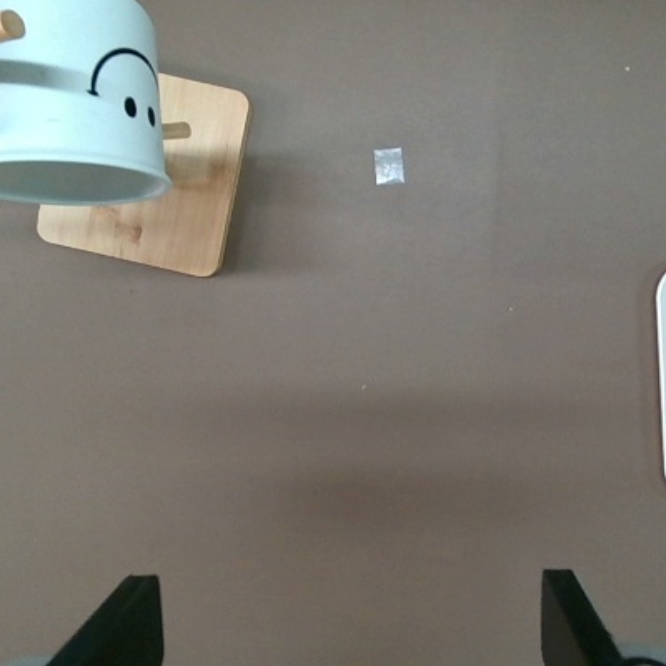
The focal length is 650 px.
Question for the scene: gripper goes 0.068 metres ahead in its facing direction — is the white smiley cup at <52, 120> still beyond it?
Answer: yes
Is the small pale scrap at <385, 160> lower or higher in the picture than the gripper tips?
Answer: higher
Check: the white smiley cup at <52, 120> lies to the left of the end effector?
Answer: yes
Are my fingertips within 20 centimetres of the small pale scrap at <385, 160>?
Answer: no
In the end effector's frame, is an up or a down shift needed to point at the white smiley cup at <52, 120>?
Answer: up
